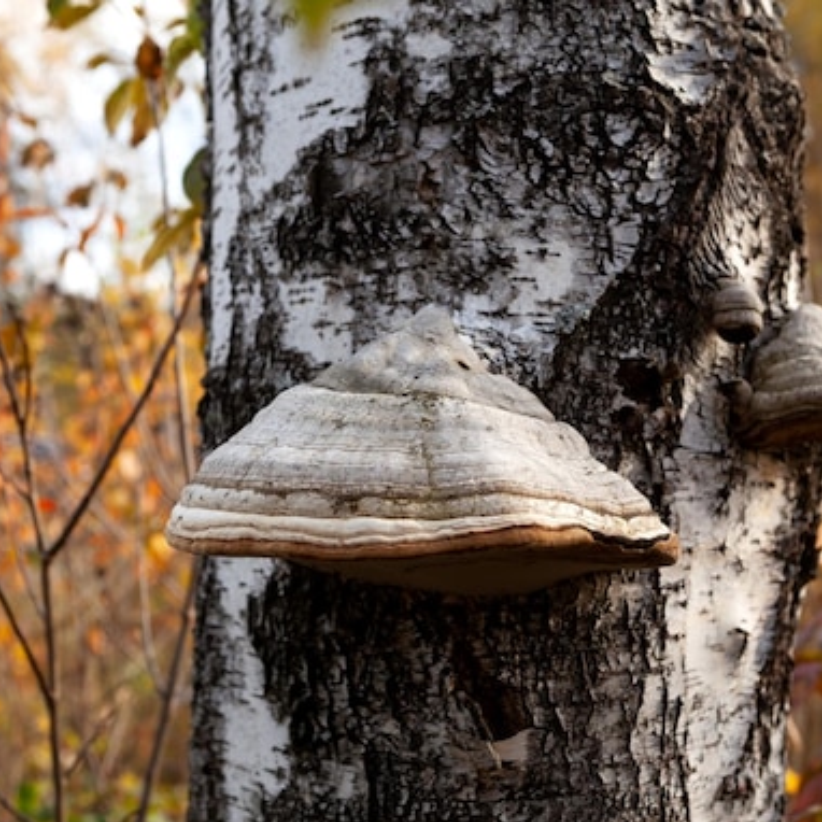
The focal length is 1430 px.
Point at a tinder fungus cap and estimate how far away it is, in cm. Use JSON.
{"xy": [420, 480], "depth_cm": 46.9}
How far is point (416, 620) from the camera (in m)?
0.528
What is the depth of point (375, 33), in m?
0.557
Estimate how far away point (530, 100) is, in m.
0.547
